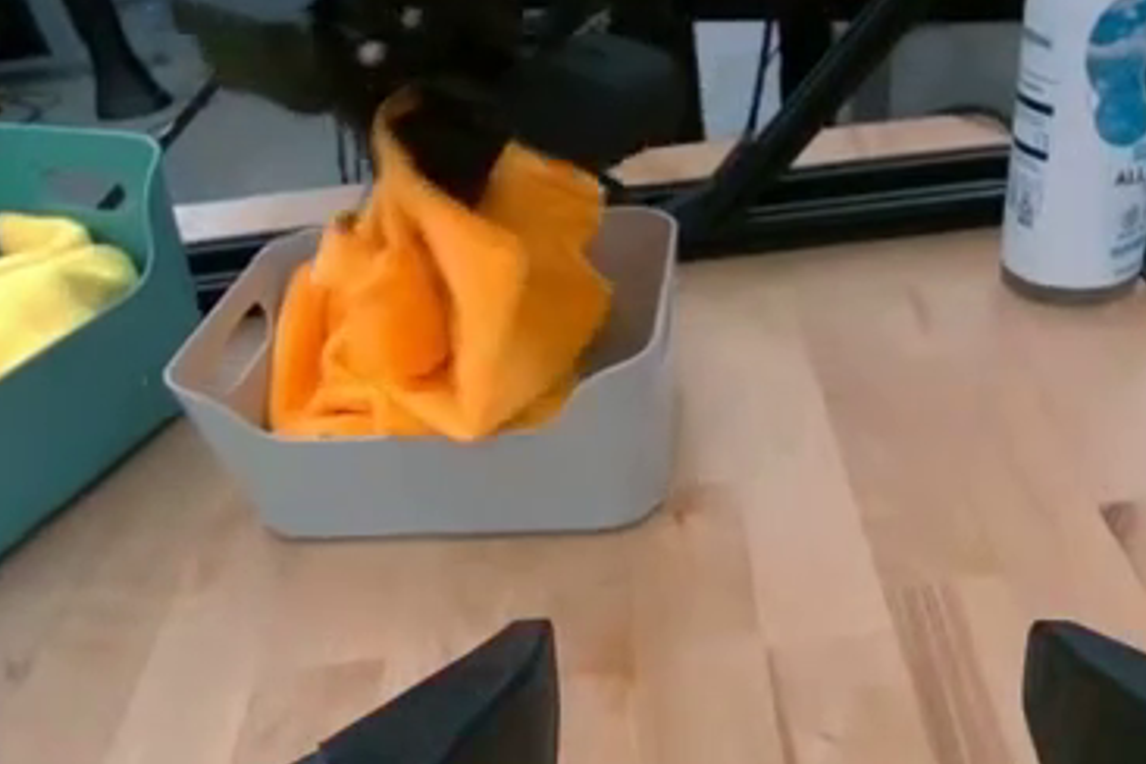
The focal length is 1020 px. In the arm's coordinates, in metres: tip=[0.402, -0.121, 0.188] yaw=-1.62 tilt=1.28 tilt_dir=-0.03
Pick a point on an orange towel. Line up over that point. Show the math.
Orange towel: at (443, 302)
Spot straight below the gripper: below the picture
Gap right in the picture: about -0.114 m
Gap up in the picture: about 0.265 m
Picture right, in the arm's axes = (cos(yaw), sin(yaw)) = (cos(-1.62), sin(-1.62)) = (-0.049, -0.999)
Picture up, in the arm's axes = (-sin(yaw), cos(yaw)) = (0.999, -0.049)
Move = gap right * picture right + gap up * picture up = -0.114 * (-0.049, -0.999) + 0.265 * (0.999, -0.049) = (0.270, 0.101) m
Target = tip + move = (0.402, -0.121) + (0.270, 0.101) = (0.672, -0.020) m
Length of the move = sqrt(0.270^2 + 0.101^2) = 0.288 m
Lined up to begin with (within 0.02 m)? 0.288 >= 0.02, so no
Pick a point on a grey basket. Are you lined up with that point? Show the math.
Grey basket: at (449, 474)
Spot straight below the gripper: below the picture
Gap right in the picture: about -0.123 m
Gap up in the picture: about 0.249 m
Picture right, in the arm's axes = (cos(yaw), sin(yaw)) = (cos(-1.62), sin(-1.62)) = (-0.049, -0.999)
Picture up, in the arm's axes = (-sin(yaw), cos(yaw)) = (0.999, -0.049)
Move = gap right * picture right + gap up * picture up = -0.123 * (-0.049, -0.999) + 0.249 * (0.999, -0.049) = (0.255, 0.111) m
Target = tip + move = (0.402, -0.121) + (0.255, 0.111) = (0.657, -0.010) m
Length of the move = sqrt(0.255^2 + 0.111^2) = 0.278 m
Lined up (within 0.02 m)? 0.278 >= 0.02, so no
